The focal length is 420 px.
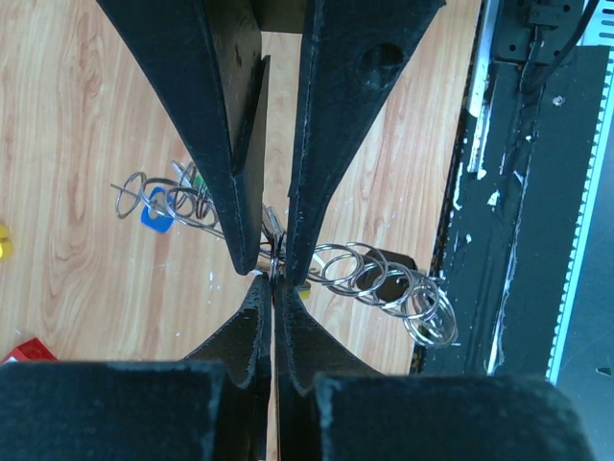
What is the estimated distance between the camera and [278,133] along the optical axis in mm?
405

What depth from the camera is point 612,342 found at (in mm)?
416

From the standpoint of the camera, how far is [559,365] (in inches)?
16.44

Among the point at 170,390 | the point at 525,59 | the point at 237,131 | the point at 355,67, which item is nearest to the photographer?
the point at 170,390

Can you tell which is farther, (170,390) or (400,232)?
(400,232)

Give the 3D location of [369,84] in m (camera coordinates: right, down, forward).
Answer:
(0.012, -0.028, 0.079)

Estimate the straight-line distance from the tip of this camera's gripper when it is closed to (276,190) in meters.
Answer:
0.27

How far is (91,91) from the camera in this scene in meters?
0.40

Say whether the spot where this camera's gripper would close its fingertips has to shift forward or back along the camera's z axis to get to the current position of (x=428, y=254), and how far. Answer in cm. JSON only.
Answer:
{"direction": "forward", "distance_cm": 26.4}

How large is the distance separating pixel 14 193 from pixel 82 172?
7.7 cm

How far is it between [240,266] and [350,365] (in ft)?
0.20

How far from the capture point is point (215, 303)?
0.42 meters

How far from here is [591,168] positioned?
40.6 cm

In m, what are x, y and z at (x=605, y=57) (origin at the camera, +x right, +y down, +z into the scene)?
(0.273, -0.159, 0.399)

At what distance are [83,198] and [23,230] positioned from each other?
0.07 meters

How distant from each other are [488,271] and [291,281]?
1.102ft

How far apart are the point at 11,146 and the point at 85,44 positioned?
0.427ft

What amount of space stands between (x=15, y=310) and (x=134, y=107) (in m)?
0.25

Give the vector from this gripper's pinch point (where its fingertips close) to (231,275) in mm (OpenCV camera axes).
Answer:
(-64, 26, 265)

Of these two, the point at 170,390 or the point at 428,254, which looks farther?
the point at 428,254

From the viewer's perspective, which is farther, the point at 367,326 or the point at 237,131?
the point at 367,326

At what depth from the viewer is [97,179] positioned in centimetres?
40.7

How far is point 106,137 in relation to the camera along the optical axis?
0.41 metres

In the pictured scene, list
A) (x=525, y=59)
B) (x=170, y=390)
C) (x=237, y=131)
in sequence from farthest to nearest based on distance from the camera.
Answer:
(x=525, y=59) → (x=237, y=131) → (x=170, y=390)

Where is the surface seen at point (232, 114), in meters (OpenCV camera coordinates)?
(-0.017, -0.026, 0.092)

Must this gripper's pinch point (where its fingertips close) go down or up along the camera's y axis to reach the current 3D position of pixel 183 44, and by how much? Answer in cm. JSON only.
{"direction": "up", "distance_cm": 5.2}

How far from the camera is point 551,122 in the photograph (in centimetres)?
40.2
